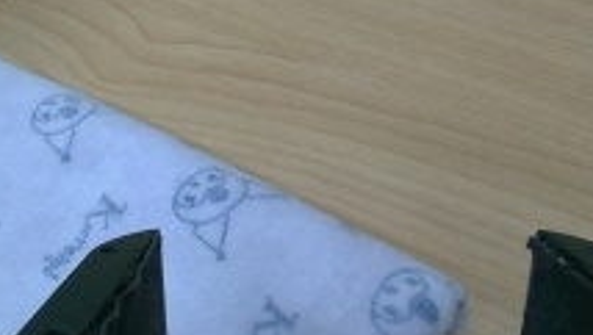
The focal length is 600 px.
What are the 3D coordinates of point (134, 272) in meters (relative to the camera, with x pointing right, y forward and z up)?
(-0.023, 0.083, -0.015)

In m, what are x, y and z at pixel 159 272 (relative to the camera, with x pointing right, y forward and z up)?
(-0.021, 0.090, -0.016)

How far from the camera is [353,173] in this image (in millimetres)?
187

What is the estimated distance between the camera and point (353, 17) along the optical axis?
234 mm

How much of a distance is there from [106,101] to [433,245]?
0.415 ft

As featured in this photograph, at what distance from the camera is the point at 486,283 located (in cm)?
16.0

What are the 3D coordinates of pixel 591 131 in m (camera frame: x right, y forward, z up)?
(0.091, 0.189, 0.011)

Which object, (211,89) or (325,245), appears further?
(211,89)

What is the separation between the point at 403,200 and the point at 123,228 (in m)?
0.080

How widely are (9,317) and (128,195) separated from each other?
4.2 centimetres

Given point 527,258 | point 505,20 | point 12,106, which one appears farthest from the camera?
point 505,20

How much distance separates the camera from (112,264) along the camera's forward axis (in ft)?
0.273

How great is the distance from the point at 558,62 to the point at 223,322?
148 millimetres

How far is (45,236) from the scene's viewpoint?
153 millimetres

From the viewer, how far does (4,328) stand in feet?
0.451

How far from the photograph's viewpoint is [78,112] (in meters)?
0.180

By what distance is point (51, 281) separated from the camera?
0.145 metres

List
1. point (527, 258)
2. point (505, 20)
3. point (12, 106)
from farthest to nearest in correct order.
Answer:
point (505, 20), point (12, 106), point (527, 258)

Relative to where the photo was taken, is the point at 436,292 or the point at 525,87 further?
the point at 525,87

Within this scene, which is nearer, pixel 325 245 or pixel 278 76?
pixel 325 245

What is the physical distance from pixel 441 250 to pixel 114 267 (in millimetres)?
108

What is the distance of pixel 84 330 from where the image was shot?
0.065 metres

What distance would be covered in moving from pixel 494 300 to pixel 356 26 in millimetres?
119
